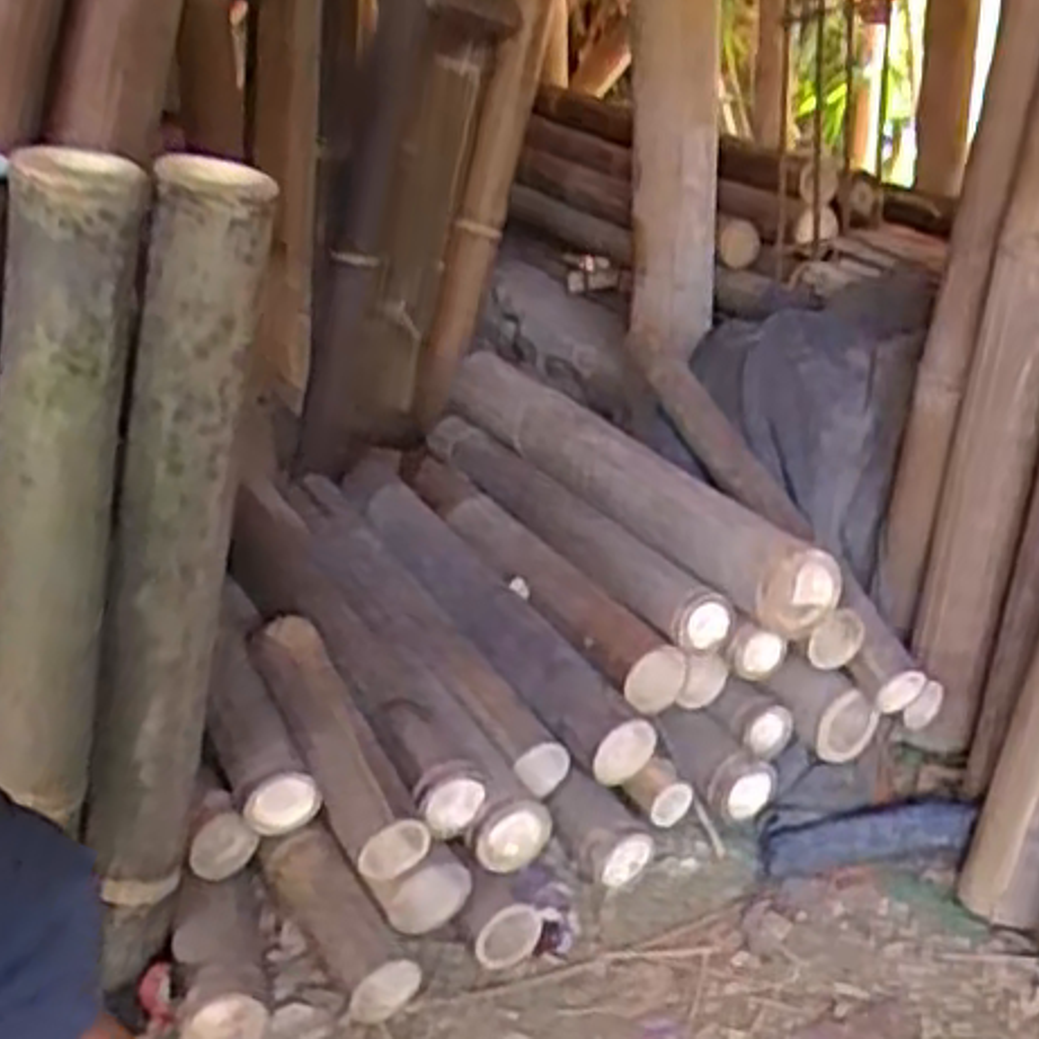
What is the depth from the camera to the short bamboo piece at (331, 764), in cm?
104.1
